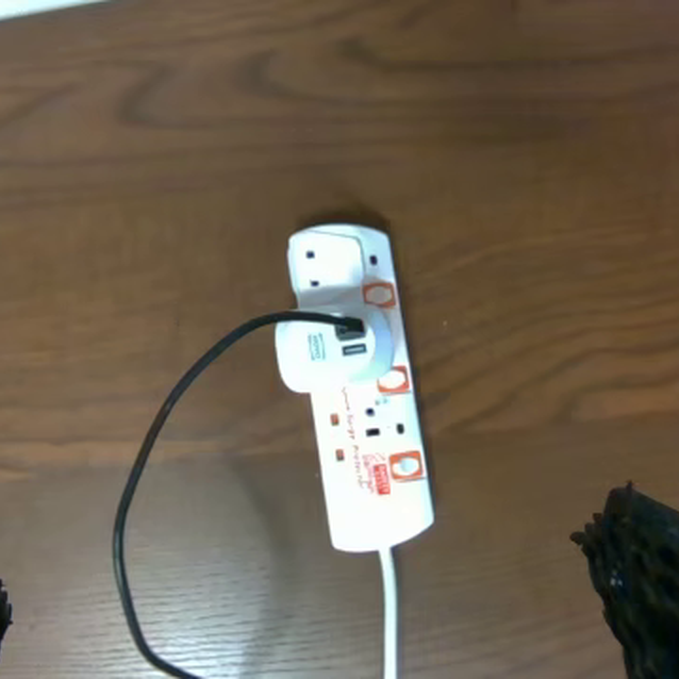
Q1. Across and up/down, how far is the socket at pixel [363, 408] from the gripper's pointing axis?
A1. Right 2.4 inches, then down 5.1 inches

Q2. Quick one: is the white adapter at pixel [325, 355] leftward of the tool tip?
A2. Nope

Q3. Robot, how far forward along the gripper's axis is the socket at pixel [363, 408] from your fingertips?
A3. 10.2 inches

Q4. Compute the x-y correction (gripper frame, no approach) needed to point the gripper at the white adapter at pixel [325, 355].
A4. Right 1.3 inches, then down 3.5 inches

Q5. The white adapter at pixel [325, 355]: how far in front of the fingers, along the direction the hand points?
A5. 9.9 inches

